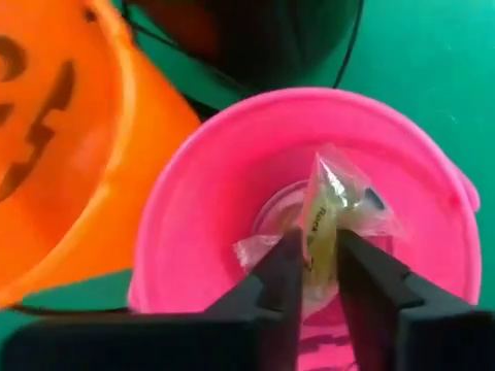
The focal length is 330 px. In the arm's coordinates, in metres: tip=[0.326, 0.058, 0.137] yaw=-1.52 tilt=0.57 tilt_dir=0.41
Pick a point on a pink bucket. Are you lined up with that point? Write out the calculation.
Pink bucket: pixel (215, 186)
Where the gripper would land: (324, 243)
Offset right in the image ≈ -0.069 m
Offset up in the image ≈ 0.032 m
Image right, in the arm's axes = (cos(yaw), sin(yaw)) = (cos(-1.52), sin(-1.52)) = (0.051, -0.999)
Image up, in the arm's axes = (-sin(yaw), cos(yaw)) = (0.999, 0.051)
Move = offset right × image right + offset up × image up = -0.069 × (0.051, -0.999) + 0.032 × (0.999, 0.051) = (0.028, 0.071) m
Goal = tip + move = (0.326, 0.058) + (0.028, 0.071) = (0.354, 0.129) m
Length of the move = √(0.028² + 0.071²) = 0.076 m
Lined up (within 0.02 m)? 0.076 ≥ 0.02, so no
